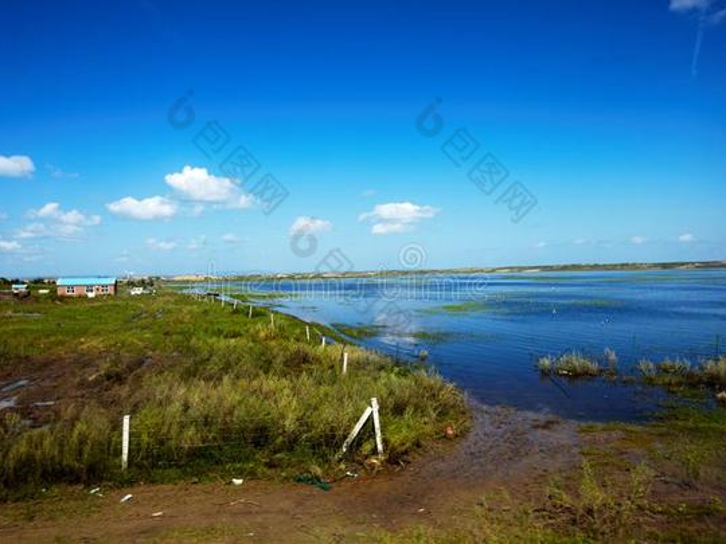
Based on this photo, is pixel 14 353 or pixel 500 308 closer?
pixel 14 353

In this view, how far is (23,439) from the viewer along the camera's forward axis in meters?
10.9

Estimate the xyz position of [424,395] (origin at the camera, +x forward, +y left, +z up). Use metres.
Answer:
(16.67, -2.09, -4.26)

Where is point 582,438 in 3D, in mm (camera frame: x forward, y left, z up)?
(14864, -6647, -5061)

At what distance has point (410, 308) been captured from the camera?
6588 cm

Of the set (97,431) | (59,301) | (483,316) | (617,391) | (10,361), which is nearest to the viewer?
(97,431)

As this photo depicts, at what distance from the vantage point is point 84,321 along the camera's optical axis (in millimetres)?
40736

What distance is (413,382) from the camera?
1751 cm

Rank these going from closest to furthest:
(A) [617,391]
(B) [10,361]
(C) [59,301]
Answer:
(A) [617,391] < (B) [10,361] < (C) [59,301]

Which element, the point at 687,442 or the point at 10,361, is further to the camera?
the point at 10,361

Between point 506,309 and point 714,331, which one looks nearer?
point 714,331

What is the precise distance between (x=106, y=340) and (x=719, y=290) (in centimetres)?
8991

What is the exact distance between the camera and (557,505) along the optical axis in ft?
31.7

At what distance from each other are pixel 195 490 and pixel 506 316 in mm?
44044

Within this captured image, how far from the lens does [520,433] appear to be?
15559mm

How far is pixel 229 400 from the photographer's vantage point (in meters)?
13.8

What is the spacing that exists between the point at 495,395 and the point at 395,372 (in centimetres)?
445

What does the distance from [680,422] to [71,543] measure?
1711 cm

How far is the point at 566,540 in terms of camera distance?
8100 mm

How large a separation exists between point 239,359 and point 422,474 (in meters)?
12.8

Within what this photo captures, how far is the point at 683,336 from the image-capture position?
112ft

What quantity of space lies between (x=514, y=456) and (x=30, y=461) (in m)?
12.0

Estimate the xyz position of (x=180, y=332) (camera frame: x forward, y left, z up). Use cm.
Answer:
(3392, 1297, -433)
